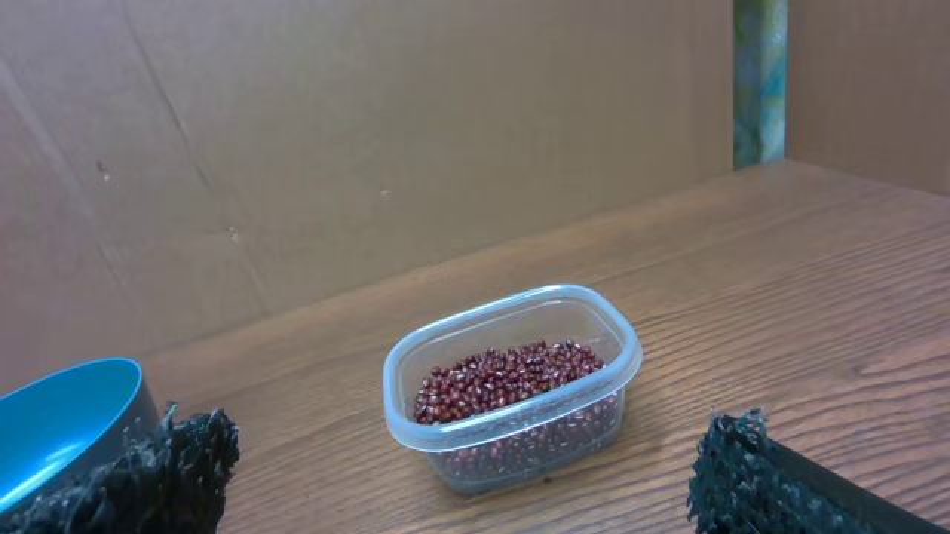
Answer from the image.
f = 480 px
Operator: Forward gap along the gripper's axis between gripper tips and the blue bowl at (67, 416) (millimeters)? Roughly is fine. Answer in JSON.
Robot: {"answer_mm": 218}
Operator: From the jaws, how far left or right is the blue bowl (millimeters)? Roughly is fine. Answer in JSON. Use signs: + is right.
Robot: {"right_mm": -319}
